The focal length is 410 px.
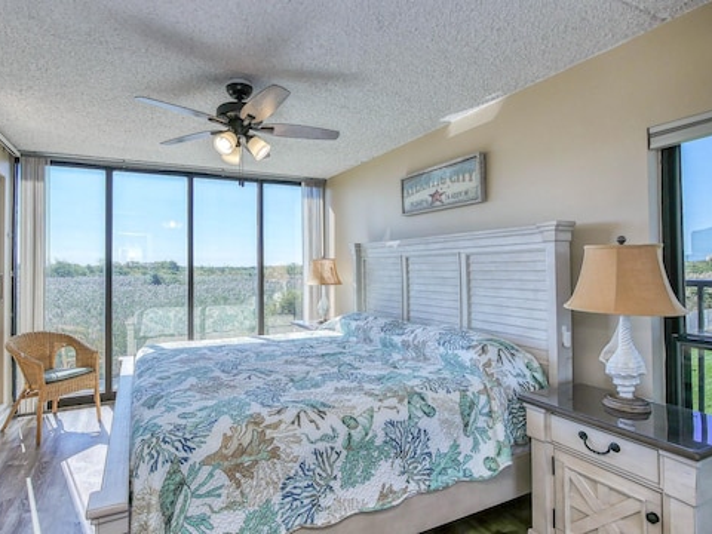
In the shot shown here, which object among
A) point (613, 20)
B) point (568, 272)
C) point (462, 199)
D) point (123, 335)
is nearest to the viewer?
point (613, 20)

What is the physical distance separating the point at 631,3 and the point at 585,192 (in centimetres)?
92

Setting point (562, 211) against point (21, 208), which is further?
point (21, 208)

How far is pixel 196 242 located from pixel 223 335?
3.78 feet

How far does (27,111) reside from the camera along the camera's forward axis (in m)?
2.75

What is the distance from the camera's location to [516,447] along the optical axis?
2299 millimetres

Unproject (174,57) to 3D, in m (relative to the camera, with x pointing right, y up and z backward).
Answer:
(-0.99, 1.14, -2.15)

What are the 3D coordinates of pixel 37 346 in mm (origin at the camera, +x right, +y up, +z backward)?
(-2936, -734, -3515)

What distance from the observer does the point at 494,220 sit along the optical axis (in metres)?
3.07

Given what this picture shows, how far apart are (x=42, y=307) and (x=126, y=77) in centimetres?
270

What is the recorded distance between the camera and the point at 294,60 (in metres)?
2.26

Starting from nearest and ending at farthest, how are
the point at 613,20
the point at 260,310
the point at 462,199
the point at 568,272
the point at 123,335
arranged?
the point at 613,20 → the point at 568,272 → the point at 462,199 → the point at 123,335 → the point at 260,310

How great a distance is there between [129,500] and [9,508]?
63.4 inches

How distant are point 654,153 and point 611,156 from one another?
188mm

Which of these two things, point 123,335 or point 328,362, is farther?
point 123,335

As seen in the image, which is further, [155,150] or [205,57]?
[155,150]

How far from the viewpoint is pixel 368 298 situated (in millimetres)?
4255

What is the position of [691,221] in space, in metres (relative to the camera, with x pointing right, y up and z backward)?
(1.62, 0.22, -2.20)

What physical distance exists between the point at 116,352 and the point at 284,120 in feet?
10.0

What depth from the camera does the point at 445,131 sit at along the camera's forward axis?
3.45 meters

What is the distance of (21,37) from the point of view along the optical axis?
74.3 inches

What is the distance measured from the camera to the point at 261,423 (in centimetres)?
168

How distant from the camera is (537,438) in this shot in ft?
7.09
